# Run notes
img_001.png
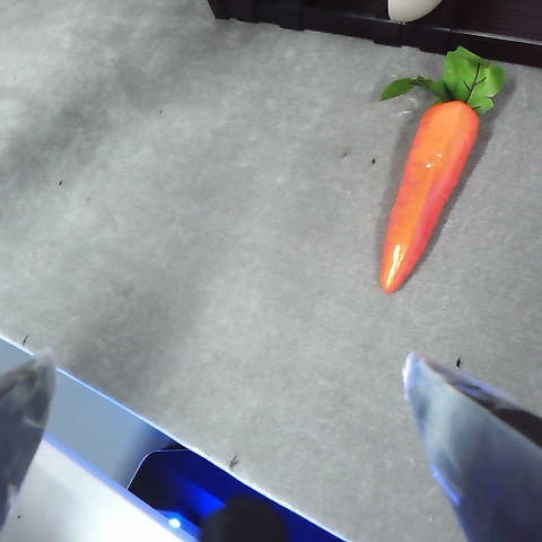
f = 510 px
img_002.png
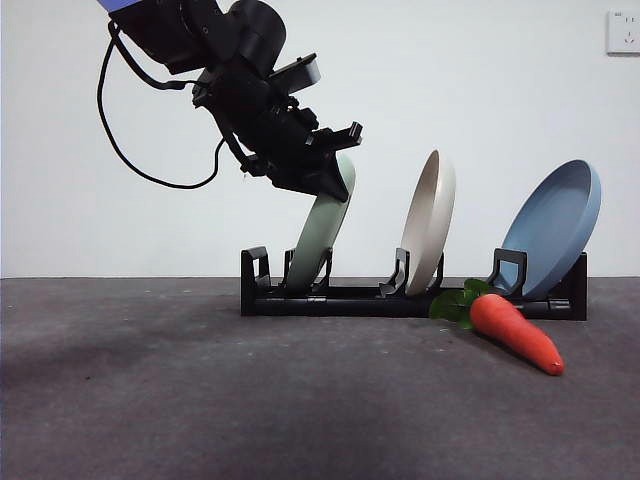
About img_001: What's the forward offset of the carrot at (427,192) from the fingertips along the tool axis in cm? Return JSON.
{"result_cm": 22.5}

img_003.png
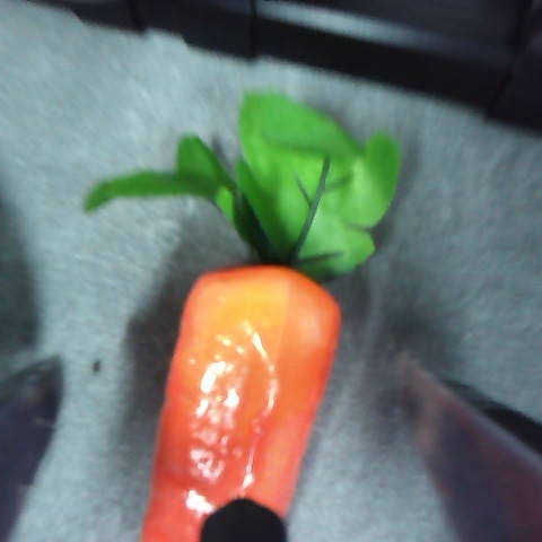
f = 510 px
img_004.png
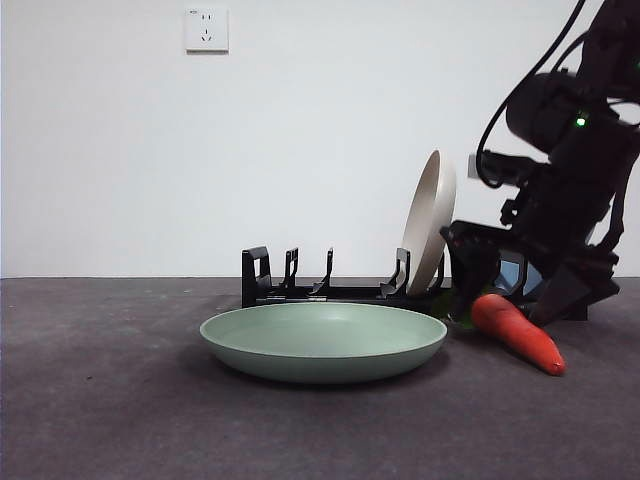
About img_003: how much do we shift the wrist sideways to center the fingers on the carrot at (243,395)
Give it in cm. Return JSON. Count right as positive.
{"right_cm": 0.2}

